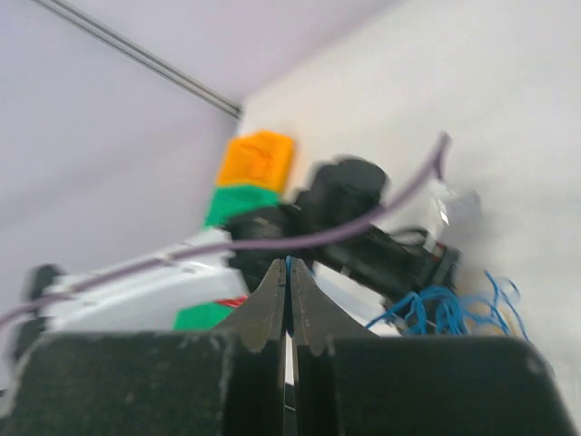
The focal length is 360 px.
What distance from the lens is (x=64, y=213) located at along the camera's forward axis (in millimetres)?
766

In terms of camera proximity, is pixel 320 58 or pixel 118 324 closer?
pixel 118 324

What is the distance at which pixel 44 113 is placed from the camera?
2.468 feet

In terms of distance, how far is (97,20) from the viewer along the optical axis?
32.22 inches

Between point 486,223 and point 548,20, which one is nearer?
point 486,223

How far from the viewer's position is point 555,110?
16.54 inches

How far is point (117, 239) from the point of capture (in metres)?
0.842

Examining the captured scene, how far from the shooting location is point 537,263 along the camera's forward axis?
380 mm

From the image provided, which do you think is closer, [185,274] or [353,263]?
[185,274]

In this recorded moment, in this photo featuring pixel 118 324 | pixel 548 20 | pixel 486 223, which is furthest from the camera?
pixel 548 20

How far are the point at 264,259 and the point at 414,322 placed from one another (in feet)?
0.533

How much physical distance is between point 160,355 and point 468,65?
62.5cm

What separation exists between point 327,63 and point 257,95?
0.868 feet

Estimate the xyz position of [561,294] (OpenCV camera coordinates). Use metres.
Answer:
(0.276, 0.072, 0.357)

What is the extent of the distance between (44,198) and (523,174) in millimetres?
870

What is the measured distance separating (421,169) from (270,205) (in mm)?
276

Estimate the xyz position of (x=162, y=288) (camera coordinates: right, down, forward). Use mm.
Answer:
(-117, 58, 318)

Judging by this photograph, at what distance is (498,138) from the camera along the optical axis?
45.8cm

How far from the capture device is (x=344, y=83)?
2.407 ft

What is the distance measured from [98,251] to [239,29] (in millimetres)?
597

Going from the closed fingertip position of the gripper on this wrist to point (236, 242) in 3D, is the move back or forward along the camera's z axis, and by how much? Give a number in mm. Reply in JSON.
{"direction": "forward", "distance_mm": 174}

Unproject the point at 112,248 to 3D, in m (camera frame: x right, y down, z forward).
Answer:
(-0.427, 0.057, 0.831)

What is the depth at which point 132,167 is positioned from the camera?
2.884 feet

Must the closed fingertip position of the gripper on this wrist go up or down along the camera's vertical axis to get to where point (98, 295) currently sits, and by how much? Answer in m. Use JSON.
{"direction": "down", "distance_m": 0.046}

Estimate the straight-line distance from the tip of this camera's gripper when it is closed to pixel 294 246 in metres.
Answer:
0.176

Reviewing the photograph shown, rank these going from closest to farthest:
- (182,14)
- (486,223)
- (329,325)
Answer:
1. (329,325)
2. (486,223)
3. (182,14)

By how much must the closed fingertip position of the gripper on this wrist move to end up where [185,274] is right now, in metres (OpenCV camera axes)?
(-0.096, 0.029, 0.172)
